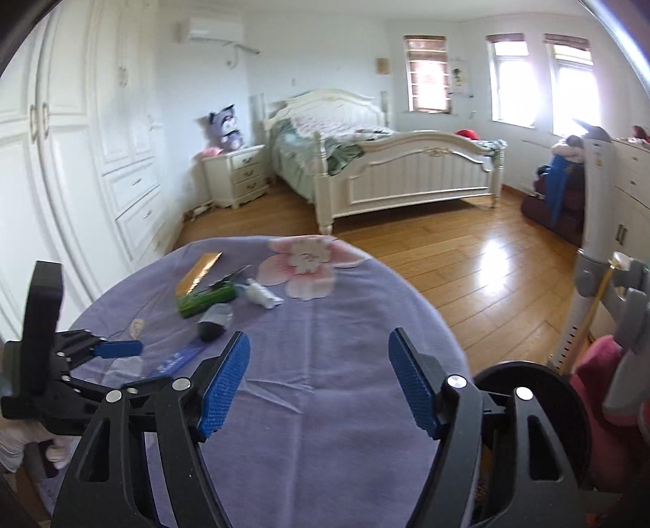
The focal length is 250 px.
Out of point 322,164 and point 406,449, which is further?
point 322,164

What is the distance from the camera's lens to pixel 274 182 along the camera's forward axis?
9.887 feet

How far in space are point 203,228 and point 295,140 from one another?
1217 mm

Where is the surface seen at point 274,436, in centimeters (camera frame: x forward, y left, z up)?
(16.1, 3.5, -12.8)

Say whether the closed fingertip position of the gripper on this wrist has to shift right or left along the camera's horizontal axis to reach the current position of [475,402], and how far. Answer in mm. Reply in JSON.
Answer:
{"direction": "right", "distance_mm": 49}

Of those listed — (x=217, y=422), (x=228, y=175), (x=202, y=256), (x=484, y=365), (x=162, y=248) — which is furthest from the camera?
(x=228, y=175)

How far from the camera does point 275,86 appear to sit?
262.4 centimetres

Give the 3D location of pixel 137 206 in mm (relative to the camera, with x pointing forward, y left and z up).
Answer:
(1164, 1085, 387)

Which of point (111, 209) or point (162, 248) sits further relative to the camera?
point (162, 248)

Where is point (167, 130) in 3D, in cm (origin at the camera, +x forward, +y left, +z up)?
(188.5, 153.1, 141.9)

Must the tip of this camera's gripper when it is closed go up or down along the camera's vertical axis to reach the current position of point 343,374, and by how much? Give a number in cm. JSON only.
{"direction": "down", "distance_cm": 5.3}

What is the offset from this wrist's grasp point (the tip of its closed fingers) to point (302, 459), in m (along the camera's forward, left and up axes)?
(0.014, 0.013, -0.100)

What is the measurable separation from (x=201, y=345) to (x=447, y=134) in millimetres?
1998

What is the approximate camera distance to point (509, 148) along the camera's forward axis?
88.74 inches

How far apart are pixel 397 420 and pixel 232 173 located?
258.5cm

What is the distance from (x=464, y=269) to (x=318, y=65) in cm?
328.2

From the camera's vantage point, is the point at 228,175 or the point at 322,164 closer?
the point at 322,164

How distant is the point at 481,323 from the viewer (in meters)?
0.889

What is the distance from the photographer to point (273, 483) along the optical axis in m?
0.127

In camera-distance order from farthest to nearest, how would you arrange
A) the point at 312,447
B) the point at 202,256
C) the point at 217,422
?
1. the point at 202,256
2. the point at 312,447
3. the point at 217,422

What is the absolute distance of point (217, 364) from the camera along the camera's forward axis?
90 mm

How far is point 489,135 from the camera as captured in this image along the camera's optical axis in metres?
2.467

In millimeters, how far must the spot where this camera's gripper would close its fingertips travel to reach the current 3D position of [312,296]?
167

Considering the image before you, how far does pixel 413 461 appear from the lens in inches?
4.97

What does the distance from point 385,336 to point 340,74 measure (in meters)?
3.834

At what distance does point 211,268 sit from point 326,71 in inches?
143.76

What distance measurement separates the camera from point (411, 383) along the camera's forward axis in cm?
8.7
